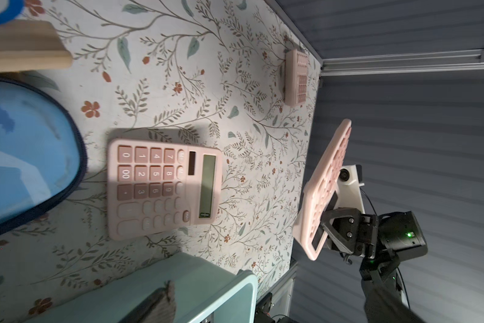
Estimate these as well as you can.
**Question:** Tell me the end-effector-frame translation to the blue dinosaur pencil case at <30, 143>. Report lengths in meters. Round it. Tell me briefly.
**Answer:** It's 0.19 m left, 0.04 m up and 0.09 m forward.

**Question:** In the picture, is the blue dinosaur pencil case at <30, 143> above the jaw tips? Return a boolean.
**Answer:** True.

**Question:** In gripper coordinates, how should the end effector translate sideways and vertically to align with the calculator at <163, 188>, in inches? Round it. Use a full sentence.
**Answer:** It's 6 in left and 2 in down in the gripper's frame.

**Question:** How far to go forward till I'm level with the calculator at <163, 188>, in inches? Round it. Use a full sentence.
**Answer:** The approach-axis offset between the TCP and the calculator at <163, 188> is 7 in.

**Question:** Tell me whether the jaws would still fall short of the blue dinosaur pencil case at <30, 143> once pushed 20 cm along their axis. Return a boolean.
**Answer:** False

